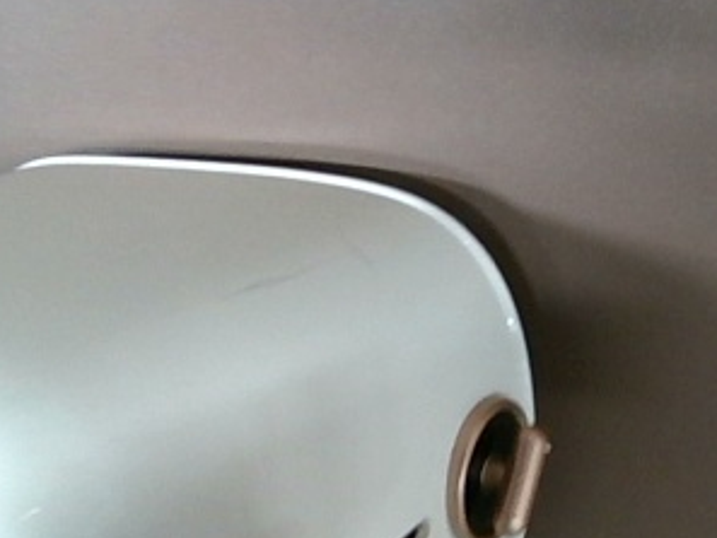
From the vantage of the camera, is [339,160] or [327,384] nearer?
[327,384]

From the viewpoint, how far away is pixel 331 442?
7.63 inches

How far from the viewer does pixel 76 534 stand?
157 mm

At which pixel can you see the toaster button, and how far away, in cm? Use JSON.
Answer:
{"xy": [500, 471], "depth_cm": 23.6}

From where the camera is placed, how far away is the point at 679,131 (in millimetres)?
225

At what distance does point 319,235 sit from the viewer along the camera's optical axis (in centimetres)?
23.7

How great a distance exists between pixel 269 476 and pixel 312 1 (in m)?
0.154

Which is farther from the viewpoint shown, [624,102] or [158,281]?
[624,102]

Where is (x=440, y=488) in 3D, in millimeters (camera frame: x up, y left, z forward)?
(-53, -20, 222)

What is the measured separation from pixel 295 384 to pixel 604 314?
0.100 metres

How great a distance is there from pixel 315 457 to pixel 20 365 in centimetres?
5.9

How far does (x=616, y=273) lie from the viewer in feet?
0.808

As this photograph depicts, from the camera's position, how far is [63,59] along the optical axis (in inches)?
13.82

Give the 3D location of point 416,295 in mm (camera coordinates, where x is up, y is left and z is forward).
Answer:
(-7, -15, 228)

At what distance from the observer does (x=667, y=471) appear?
255 mm

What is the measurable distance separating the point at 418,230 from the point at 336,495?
3.20 inches

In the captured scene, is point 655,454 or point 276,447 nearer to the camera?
point 276,447

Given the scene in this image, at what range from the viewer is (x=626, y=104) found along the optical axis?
231 millimetres
